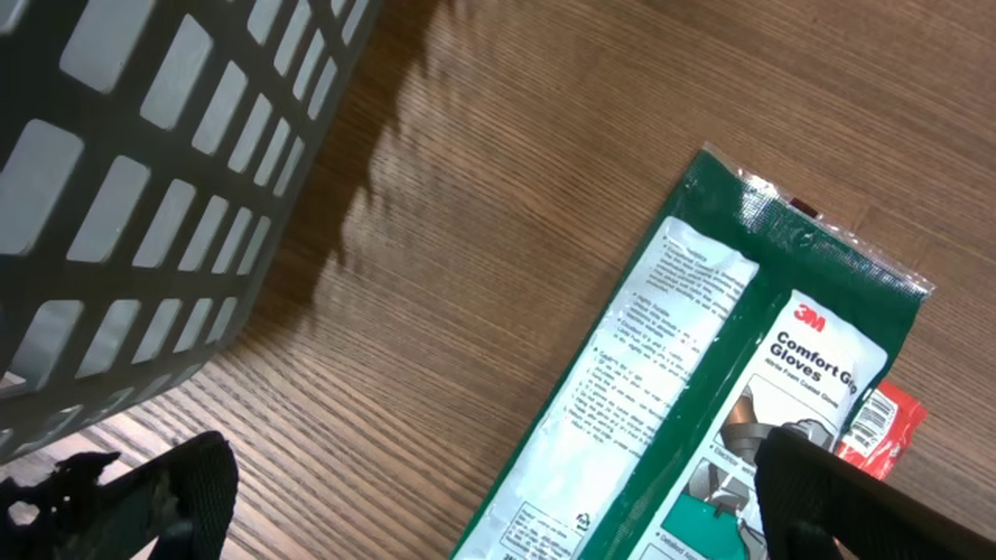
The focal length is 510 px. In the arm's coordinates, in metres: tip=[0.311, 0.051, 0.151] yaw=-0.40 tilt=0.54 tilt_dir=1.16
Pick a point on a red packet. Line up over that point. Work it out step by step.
Red packet: at (890, 417)
Spot straight below the gripper: (497, 375)
Gap right in the picture ≈ 0.198 m
Gap up in the picture ≈ -0.019 m
Picture right, in the arm's axes = (cos(yaw), sin(yaw)) = (cos(-0.40), sin(-0.40)) = (0.921, -0.389)
Picture up, in the arm's axes = (-sin(yaw), cos(yaw)) = (0.389, 0.921)
Move = gap right · picture right + gap up · picture up = 0.198 · (0.921, -0.389) + (-0.019) · (0.389, 0.921) = (0.175, -0.095) m
Target = tip + move = (0.311, 0.051) + (0.175, -0.095) = (0.486, -0.044) m
Length of the move = √(0.175² + (-0.095)²) = 0.199 m
Already lined up (within 0.02 m)? 0.199 ≥ 0.02, so no
